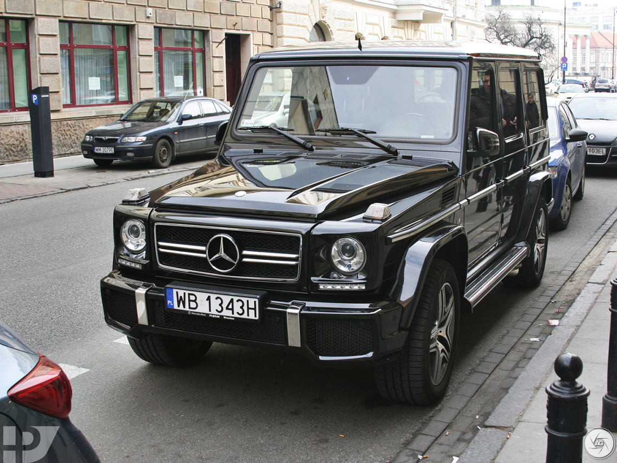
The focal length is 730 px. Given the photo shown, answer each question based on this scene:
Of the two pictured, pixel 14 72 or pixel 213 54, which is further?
pixel 213 54

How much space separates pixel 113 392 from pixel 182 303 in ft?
3.35

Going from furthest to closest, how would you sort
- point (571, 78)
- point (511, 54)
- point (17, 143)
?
point (571, 78) > point (17, 143) > point (511, 54)

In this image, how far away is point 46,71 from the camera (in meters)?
18.4

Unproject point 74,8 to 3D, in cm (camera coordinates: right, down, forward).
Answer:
(-606, -577, 1900)

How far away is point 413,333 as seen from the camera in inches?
148

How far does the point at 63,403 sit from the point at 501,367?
3313 millimetres

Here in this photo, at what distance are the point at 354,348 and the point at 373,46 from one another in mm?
2433

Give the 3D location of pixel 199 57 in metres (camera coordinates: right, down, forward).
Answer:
(-3.57, -5.72, 24.09)

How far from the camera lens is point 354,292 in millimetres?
3527

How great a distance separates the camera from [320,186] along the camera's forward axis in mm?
3894

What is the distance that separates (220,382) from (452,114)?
2235 mm

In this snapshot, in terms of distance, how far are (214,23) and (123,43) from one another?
385 centimetres

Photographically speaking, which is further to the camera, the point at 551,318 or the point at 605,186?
the point at 605,186

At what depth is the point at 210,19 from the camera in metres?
23.8

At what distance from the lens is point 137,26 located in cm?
2104

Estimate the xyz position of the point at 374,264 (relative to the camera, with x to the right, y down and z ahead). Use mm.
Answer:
(316, 158, 3485)

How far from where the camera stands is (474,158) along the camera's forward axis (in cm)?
472

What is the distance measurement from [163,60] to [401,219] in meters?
20.2

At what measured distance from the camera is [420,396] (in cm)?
393

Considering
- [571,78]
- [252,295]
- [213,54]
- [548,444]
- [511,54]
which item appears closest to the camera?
[548,444]

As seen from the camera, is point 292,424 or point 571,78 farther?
point 571,78

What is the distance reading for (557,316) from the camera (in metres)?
5.90
